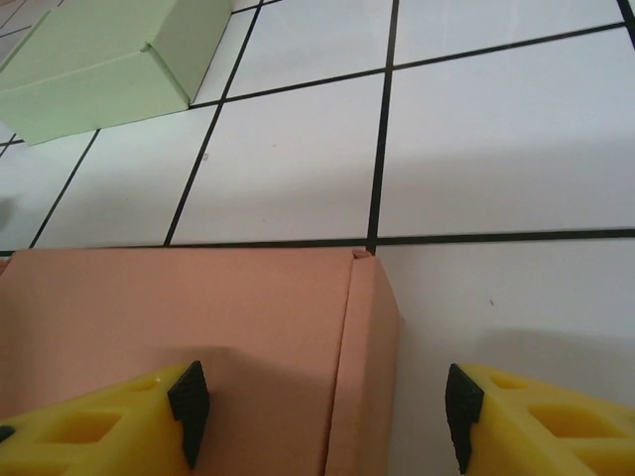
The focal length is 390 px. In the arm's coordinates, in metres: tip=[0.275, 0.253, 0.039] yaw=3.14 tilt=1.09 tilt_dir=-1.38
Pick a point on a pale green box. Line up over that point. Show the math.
Pale green box: at (102, 63)
Where the gripper would land: (325, 386)
Gap right in the image: about -0.125 m
Gap up in the image: about 0.186 m
Image right, in the arm's axes = (cos(yaw), sin(yaw)) = (cos(3.14), sin(3.14)) = (-1.000, 0.002)
Image up, in the arm's axes = (-sin(yaw), cos(yaw)) = (-0.002, -1.000)
Move = gap right * image right + gap up * image up = -0.125 * (-1.000, 0.002) + 0.186 * (-0.002, -1.000) = (0.125, -0.186) m
Goal = tip + move = (0.275, 0.253) + (0.125, -0.186) = (0.400, 0.067) m
Distance to move = sqrt(0.125^2 + (-0.186)^2) = 0.224 m
Lined up already (within 0.02 m)? 0.224 >= 0.02, so no
